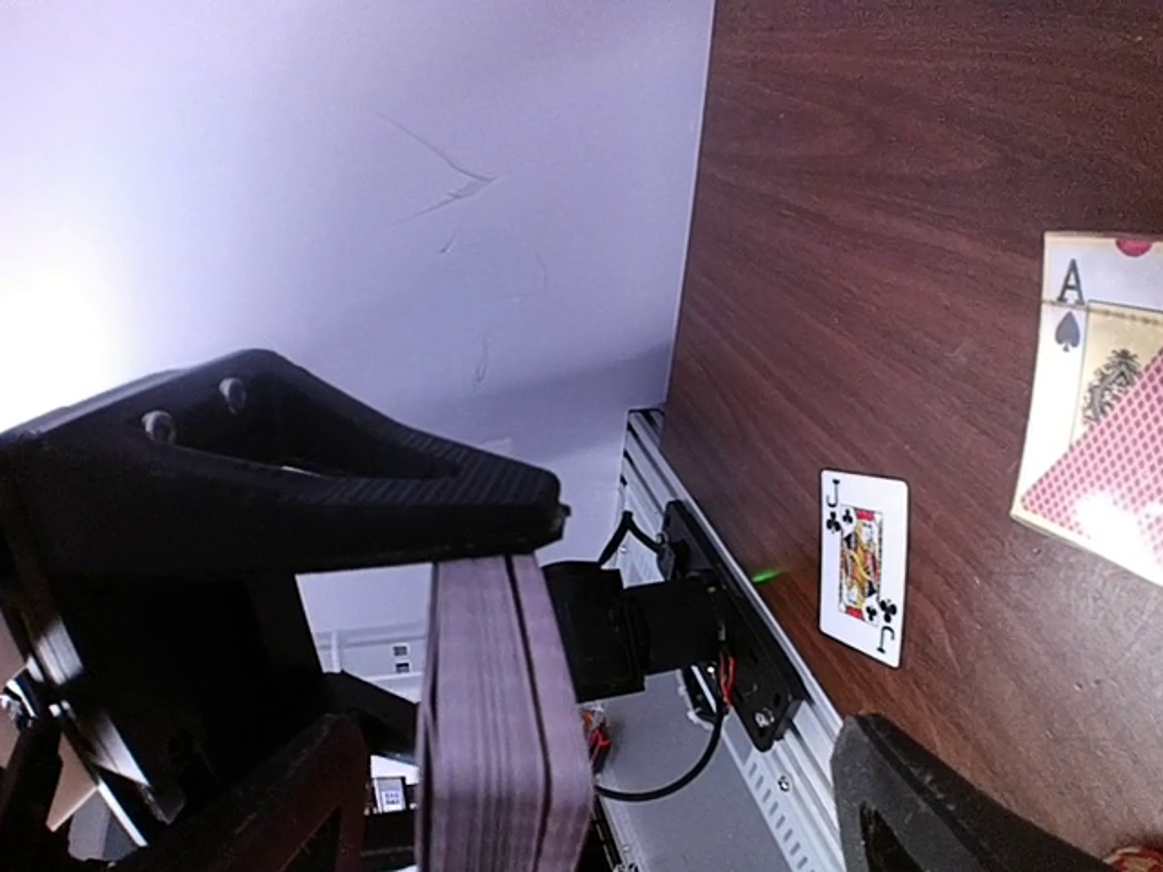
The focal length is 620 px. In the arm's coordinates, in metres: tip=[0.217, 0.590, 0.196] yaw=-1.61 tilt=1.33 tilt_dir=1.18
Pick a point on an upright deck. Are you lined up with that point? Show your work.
Upright deck: at (500, 718)
Going straight down, the gripper lands at: (1138, 586)
Offset right in the picture ≈ 0.032 m (measured parallel to the ground, though from here the point appears left of the landing spot)
Offset up in the picture ≈ 0.029 m (measured parallel to the ground, though from here the point appears below the landing spot)
Picture right, in the arm's axes = (cos(yaw), sin(yaw)) = (cos(-1.61), sin(-1.61)) = (-0.039, -0.999)
Picture up, in the arm's axes = (-sin(yaw), cos(yaw)) = (0.999, -0.039)
Move = offset right × picture right + offset up × picture up = 0.032 × (-0.039, -0.999) + 0.029 × (0.999, -0.039) = (0.028, -0.033) m
Goal = tip + move = (0.217, 0.590) + (0.028, -0.033) = (0.245, 0.557) m
Length of the move = √(0.028² + (-0.033)²) = 0.043 m
Lined up (within 0.02 m)? 0.043 ≥ 0.02, so no
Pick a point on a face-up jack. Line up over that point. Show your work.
Face-up jack: at (862, 567)
Going straight down, the gripper lands at: (1138, 586)
Offset right in the picture ≈ -0.143 m
Offset up in the picture ≈ -0.028 m (measured parallel to the ground, though from here the point appears above the landing spot)
Picture right, in the arm's axes = (cos(yaw), sin(yaw)) = (cos(-1.61), sin(-1.61)) = (-0.039, -0.999)
Picture up, in the arm's axes = (-sin(yaw), cos(yaw)) = (0.999, -0.039)
Move = offset right × picture right + offset up × picture up = -0.143 × (-0.039, -0.999) + (-0.028) × (0.999, -0.039) = (-0.022, 0.144) m
Goal = tip + move = (0.217, 0.590) + (-0.022, 0.144) = (0.195, 0.734) m
Length of the move = √((-0.022)² + 0.144²) = 0.146 m
Lined up to begin with (within 0.02 m)? 0.146 ≥ 0.02, so no
